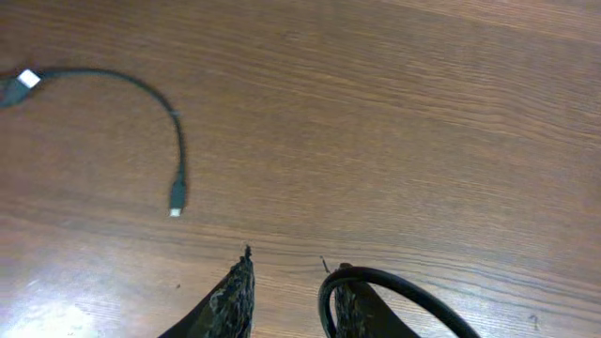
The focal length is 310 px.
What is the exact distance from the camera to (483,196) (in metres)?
0.297

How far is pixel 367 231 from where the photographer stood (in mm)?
292

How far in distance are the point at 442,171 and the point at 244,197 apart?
193 mm

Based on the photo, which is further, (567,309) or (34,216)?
(567,309)

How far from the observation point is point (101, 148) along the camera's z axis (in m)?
0.282

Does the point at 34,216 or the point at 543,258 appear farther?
the point at 543,258

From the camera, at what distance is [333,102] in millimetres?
292

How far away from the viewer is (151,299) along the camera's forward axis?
0.927ft

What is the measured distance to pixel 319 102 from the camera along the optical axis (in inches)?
11.48

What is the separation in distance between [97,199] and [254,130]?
160mm

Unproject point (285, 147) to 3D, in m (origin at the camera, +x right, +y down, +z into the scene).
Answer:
(-0.015, -0.021, 0.290)

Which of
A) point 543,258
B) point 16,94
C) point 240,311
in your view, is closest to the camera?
point 240,311

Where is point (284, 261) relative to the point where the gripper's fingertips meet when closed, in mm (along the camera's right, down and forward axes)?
(-15, 53, 193)

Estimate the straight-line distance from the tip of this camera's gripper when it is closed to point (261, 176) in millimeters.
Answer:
198

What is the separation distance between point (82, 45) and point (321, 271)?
310mm

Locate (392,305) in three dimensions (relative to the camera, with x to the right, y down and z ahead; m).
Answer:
(0.089, 0.131, 0.293)

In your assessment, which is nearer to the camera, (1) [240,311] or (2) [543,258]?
(1) [240,311]

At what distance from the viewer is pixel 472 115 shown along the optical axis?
0.298 m

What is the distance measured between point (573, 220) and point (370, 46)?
0.266 meters

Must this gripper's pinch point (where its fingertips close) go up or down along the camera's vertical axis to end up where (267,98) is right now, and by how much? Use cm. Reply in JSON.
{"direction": "up", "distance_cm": 10.1}

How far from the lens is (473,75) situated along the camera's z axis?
0.980 feet

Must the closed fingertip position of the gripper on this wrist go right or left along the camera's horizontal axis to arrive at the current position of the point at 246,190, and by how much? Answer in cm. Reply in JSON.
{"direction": "left", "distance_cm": 5.1}

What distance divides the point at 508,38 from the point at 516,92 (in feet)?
0.180

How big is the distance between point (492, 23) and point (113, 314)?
1.511 feet

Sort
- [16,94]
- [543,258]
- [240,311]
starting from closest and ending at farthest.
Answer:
1. [240,311]
2. [16,94]
3. [543,258]

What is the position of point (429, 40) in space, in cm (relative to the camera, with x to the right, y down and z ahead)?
(12.6, -12.6, 29.7)

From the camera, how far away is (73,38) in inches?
11.10
